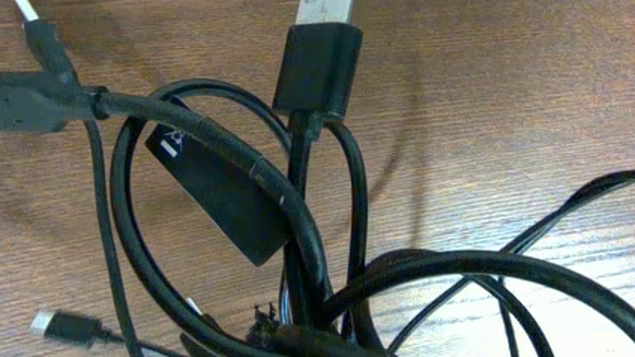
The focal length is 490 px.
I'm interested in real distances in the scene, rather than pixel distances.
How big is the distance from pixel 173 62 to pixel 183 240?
77 millimetres

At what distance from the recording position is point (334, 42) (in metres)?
0.13

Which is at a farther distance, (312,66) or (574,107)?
(574,107)

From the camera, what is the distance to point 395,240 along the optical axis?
0.24 m

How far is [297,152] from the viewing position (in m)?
0.13

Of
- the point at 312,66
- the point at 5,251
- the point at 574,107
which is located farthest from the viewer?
the point at 574,107

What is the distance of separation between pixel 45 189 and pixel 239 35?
10.3 centimetres

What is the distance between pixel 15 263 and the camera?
0.20 m

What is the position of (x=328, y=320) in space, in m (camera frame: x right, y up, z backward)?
(0.002, -0.033, -0.112)

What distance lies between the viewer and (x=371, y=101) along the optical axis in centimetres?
22.7

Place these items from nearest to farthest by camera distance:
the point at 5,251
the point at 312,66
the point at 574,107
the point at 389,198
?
the point at 312,66 < the point at 5,251 < the point at 389,198 < the point at 574,107

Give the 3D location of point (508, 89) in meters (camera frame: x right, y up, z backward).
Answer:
(0.095, 0.045, -0.244)

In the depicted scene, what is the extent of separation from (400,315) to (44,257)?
16.4 cm

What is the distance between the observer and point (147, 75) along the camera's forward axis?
202 mm

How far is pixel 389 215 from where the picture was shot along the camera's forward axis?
0.24 m

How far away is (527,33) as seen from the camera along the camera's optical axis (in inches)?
9.61

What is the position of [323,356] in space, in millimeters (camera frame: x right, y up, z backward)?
(1, -28, -77)

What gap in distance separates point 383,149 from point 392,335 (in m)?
0.09

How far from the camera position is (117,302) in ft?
0.68

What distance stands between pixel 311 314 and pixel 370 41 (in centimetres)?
14.8

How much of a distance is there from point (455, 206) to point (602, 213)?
0.09m

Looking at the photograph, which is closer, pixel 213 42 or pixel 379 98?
pixel 213 42

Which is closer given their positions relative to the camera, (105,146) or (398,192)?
(105,146)
